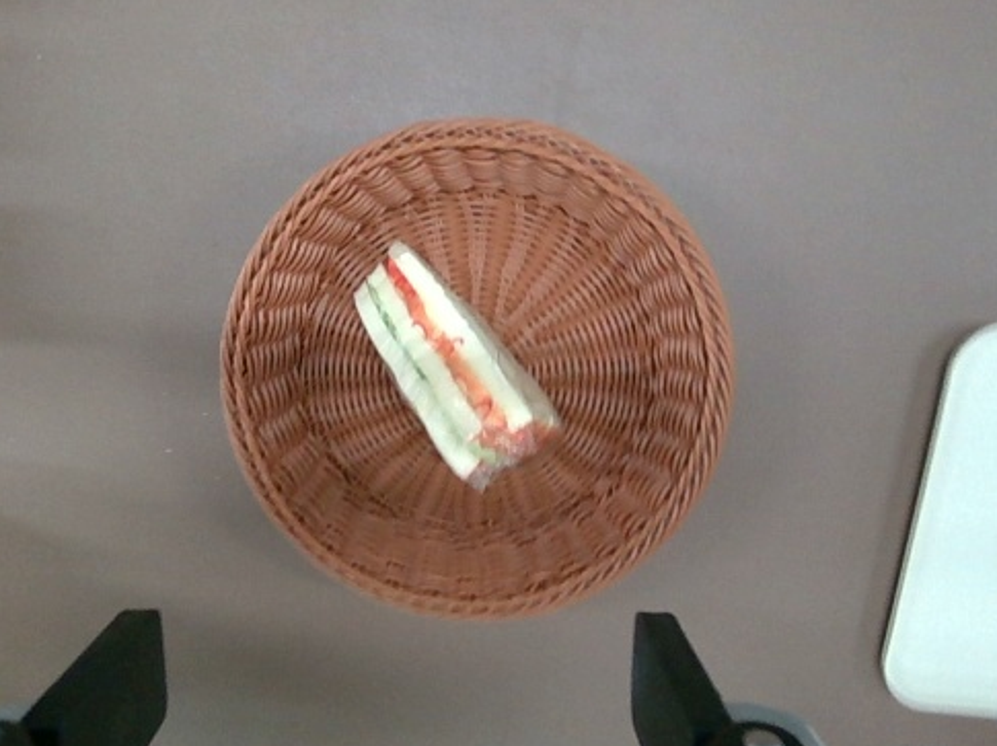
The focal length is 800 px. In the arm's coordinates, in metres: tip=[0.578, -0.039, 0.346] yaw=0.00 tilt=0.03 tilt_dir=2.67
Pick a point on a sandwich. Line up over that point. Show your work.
Sandwich: pixel (488, 418)
Going straight down, the gripper lands at: (448, 401)
Error right in the picture ≈ 0.020 m
Error up in the picture ≈ -0.007 m
Picture right, in the arm's axes = (cos(yaw), sin(yaw)) = (cos(0.00), sin(0.00)) = (1.000, 0.000)
Picture up, in the arm's axes = (-sin(yaw), cos(yaw)) = (0.000, 1.000)
Move = error right × picture right + error up × picture up = 0.020 × (1.000, 0.000) + (-0.007) × (0.000, 1.000) = (0.020, -0.007) m
New position = tip + move = (0.578, -0.039) + (0.020, -0.007) = (0.598, -0.046) m
Distance to move = √(0.020² + (-0.007)²) = 0.021 m
Lined up already (within 0.02 m)? 0.021 ≥ 0.02, so no
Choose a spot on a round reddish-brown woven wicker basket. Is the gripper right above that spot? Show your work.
Round reddish-brown woven wicker basket: pixel (588, 274)
Going straight down, the gripper lands at: (448, 401)
Error right in the picture ≈ 0.083 m
Error up in the picture ≈ 0.057 m
Picture right, in the arm's axes = (cos(yaw), sin(yaw)) = (cos(0.00), sin(0.00)) = (1.000, 0.000)
Picture up, in the arm's axes = (-sin(yaw), cos(yaw)) = (0.000, 1.000)
Move = error right × picture right + error up × picture up = 0.083 × (1.000, 0.000) + 0.057 × (0.000, 1.000) = (0.083, 0.057) m
New position = tip + move = (0.578, -0.039) + (0.083, 0.057) = (0.661, 0.018) m
Distance to move = √(0.083² + 0.057²) = 0.101 m
Lined up (within 0.02 m)? 0.101 ≥ 0.02, so no
